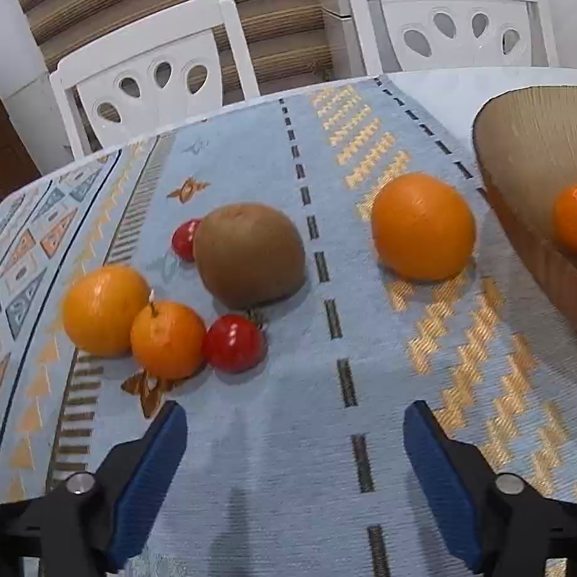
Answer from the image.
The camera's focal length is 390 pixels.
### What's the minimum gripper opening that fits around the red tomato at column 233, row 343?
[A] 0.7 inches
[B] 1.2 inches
B

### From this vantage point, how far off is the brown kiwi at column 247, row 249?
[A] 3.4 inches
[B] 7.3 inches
B

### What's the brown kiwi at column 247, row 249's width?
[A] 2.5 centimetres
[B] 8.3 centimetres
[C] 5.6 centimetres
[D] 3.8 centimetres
C

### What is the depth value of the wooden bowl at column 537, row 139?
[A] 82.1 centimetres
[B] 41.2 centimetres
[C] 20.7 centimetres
C

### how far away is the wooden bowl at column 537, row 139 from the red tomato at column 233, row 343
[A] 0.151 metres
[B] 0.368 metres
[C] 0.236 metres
C

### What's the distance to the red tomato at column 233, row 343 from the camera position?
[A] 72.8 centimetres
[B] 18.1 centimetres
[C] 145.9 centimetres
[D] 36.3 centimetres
B

